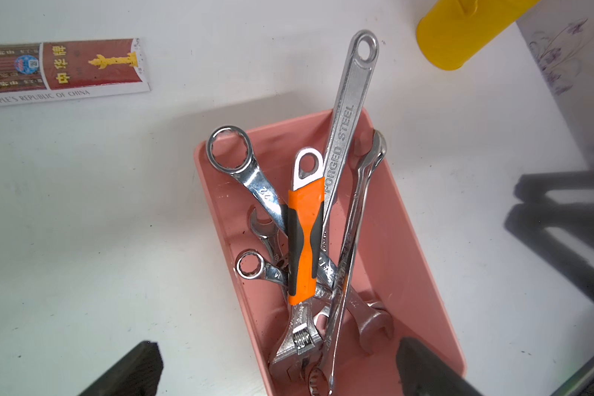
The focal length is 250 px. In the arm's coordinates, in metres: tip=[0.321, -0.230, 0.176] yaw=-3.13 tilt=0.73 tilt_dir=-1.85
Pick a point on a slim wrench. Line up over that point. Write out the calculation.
Slim wrench: at (320, 379)
Going straight down, the gripper lands at: (250, 314)
Error right in the image ≈ 0.072 m
Error up in the image ≈ -0.062 m
Image right, in the arm's axes = (cos(yaw), sin(yaw)) = (cos(-3.13), sin(-3.13)) = (-1.000, -0.012)
Image up, in the arm's axes = (-sin(yaw), cos(yaw)) = (0.012, -1.000)
Move = error right × image right + error up × image up = 0.072 × (-1.000, -0.012) + (-0.062) × (0.012, -1.000) = (-0.073, 0.061) m
Target = tip + move = (0.321, -0.230) + (-0.073, 0.061) = (0.248, -0.169) m
Length of the move = √((-0.073)² + 0.061²) = 0.095 m
Already lined up (within 0.02 m)? 0.095 ≥ 0.02, so no
